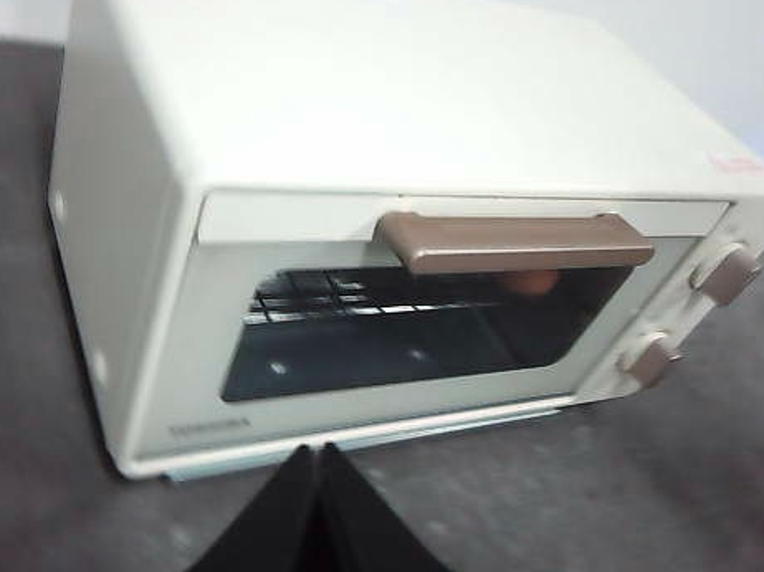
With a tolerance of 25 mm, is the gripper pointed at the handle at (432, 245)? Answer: no
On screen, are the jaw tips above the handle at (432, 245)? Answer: no
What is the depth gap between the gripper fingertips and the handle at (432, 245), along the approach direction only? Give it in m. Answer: about 0.167 m
